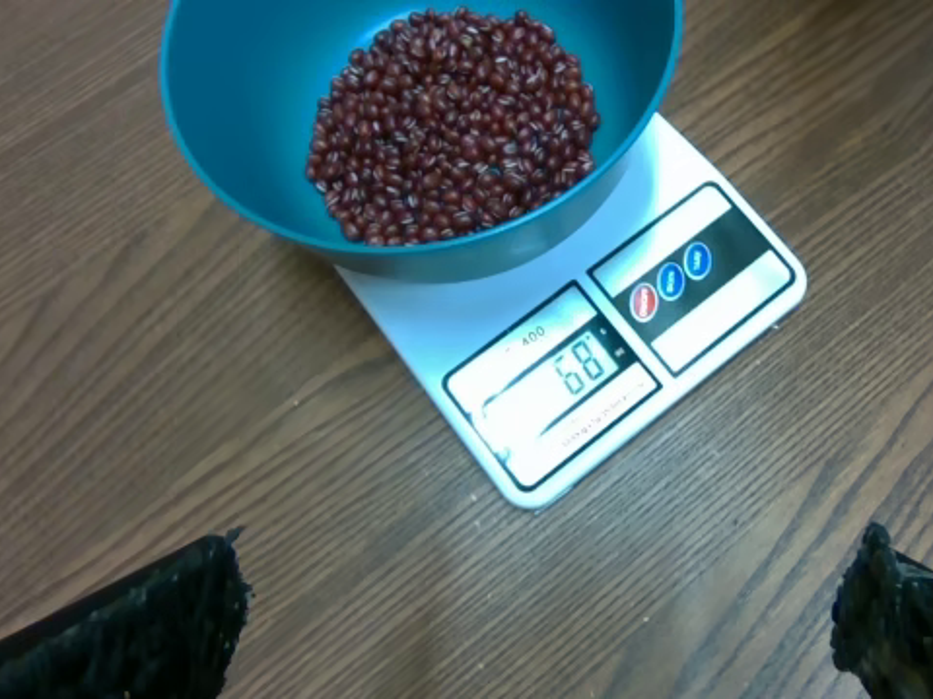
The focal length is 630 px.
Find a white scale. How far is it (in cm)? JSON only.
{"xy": [556, 350], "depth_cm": 25.0}
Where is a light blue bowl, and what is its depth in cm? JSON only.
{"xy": [253, 51], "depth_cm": 23.5}
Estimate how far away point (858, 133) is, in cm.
29.4
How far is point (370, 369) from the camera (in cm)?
27.2
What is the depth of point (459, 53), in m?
0.26
